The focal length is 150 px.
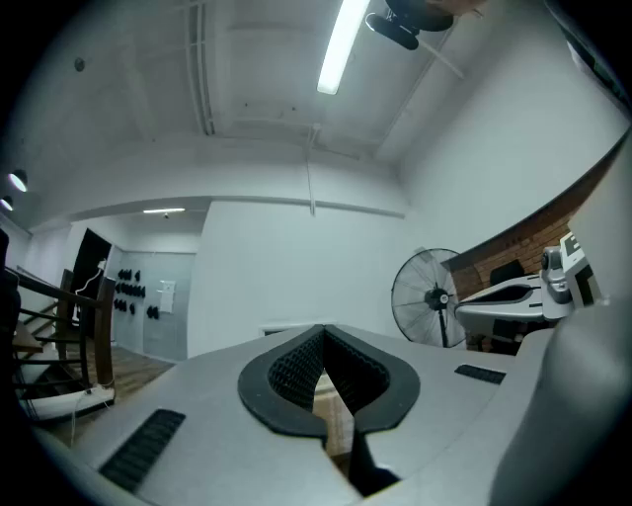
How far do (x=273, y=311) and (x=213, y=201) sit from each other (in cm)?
114.9

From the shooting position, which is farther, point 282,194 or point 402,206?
point 402,206

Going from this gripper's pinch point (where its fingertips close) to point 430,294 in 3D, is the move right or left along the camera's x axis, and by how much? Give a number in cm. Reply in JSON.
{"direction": "right", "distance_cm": 82.7}

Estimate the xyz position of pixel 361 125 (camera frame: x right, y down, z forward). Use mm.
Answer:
(537, -1595, 1519)

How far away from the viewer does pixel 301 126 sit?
1.647m

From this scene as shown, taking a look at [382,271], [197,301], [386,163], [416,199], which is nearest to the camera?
[197,301]

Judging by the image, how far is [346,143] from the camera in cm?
183.0

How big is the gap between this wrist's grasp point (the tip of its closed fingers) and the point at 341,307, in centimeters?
110.8

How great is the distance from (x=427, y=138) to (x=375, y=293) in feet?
6.712

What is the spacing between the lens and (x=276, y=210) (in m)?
1.322

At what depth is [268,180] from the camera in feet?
4.559

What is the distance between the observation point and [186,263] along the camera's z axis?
2.324m

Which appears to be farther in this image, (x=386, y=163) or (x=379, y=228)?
(x=386, y=163)

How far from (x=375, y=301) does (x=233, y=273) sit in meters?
1.186

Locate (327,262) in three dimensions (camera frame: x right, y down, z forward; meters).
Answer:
(0.067, 0.096, 1.253)

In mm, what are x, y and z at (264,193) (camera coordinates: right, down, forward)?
(-523, -549, 1317)

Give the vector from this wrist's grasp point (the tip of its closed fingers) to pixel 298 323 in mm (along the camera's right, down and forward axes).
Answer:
(-113, 315, 599)

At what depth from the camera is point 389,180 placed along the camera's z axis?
6.247ft

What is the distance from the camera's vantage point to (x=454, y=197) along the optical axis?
119.8cm

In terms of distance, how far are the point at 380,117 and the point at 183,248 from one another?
3.839 metres

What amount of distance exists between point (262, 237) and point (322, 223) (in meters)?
0.561

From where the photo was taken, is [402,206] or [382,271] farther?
[402,206]

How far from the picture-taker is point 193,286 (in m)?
0.909

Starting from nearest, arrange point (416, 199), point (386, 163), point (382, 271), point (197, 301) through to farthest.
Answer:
point (197, 301) < point (382, 271) < point (416, 199) < point (386, 163)

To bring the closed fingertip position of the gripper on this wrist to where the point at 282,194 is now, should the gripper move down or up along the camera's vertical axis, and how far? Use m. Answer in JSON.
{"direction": "up", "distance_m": 0.601}

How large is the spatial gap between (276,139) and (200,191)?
1.182 m

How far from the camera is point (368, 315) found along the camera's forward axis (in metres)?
1.159
